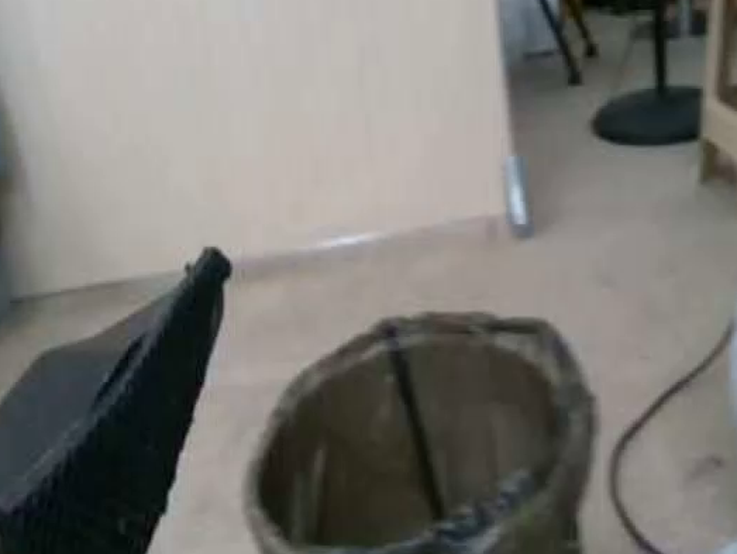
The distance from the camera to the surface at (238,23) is 59 in.
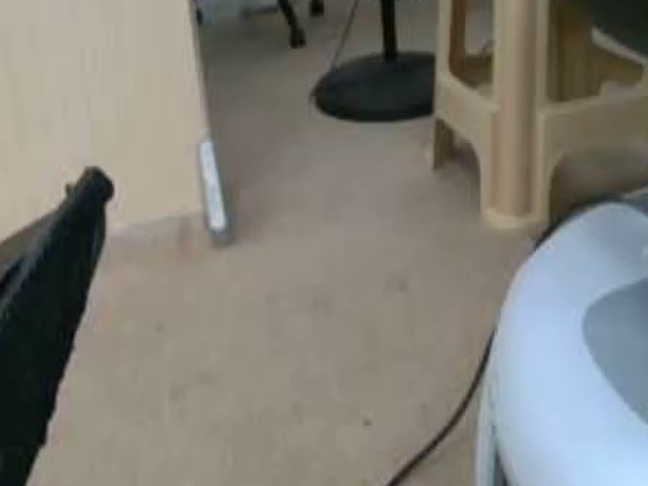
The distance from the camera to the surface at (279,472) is 30 in.
